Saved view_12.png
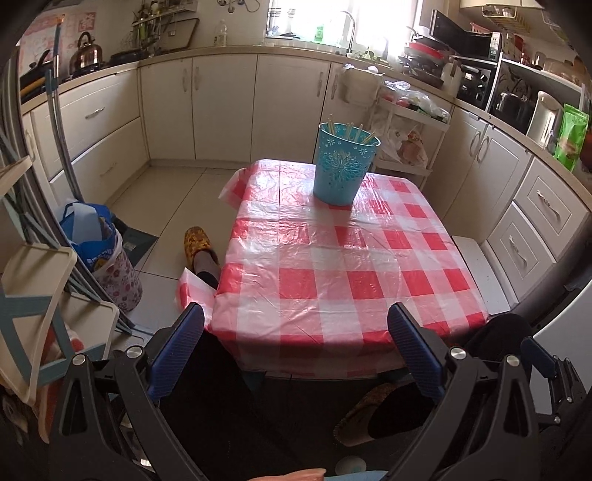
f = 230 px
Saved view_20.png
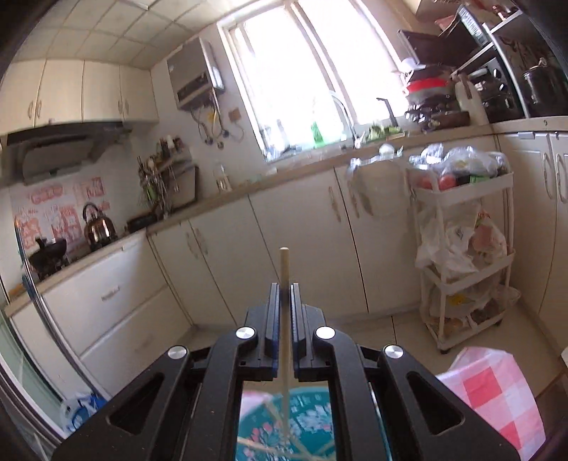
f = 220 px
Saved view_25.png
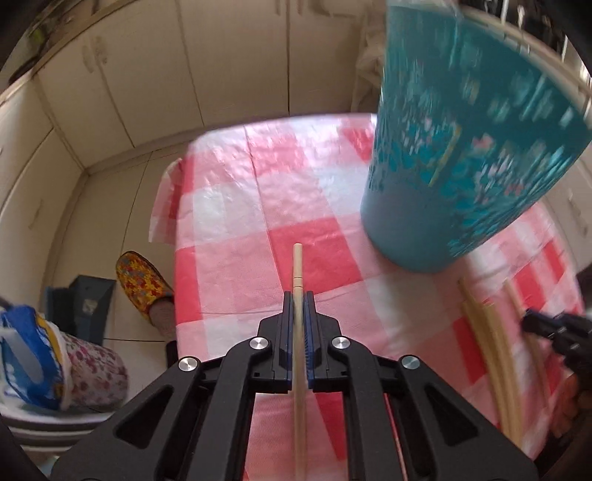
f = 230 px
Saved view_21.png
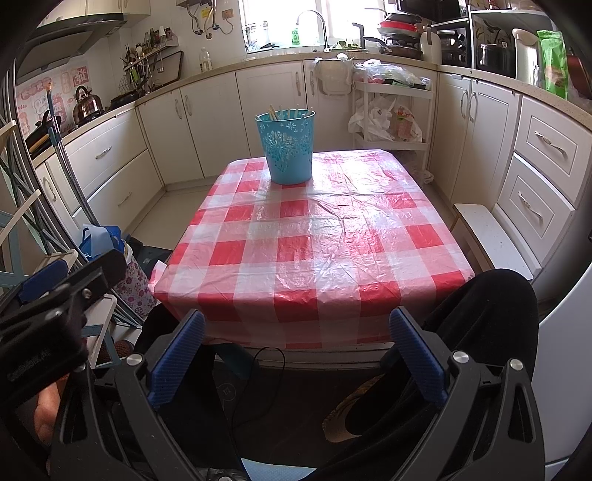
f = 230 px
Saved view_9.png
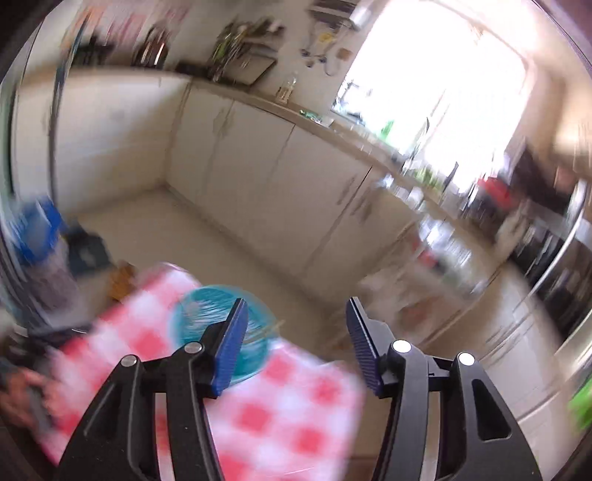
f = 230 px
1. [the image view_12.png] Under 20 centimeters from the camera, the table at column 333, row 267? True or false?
false
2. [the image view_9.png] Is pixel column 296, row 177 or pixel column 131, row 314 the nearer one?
pixel column 131, row 314
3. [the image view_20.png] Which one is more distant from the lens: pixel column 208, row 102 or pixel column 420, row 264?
pixel column 208, row 102
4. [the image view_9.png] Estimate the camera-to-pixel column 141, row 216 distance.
110.0 centimeters
